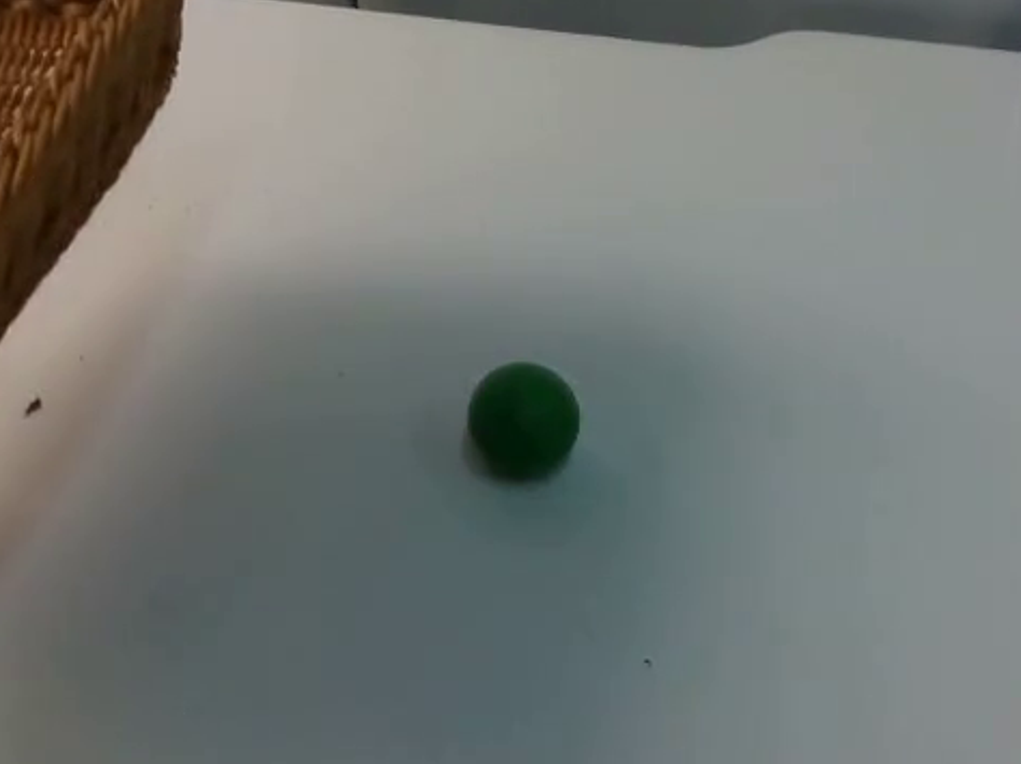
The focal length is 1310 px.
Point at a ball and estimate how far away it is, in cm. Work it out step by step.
Pixel: (522, 418)
Endpoints: (523, 362), (523, 483)
Size in pixels = 483 - 362 = 121 px
Actual size ≈ 4.6 cm
Depth = focal length · actual size / size in pixels = 1310 · 4.6 / 121 = 49.8 cm
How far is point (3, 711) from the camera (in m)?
0.446
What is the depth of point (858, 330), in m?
0.570
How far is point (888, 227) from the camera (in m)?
0.618
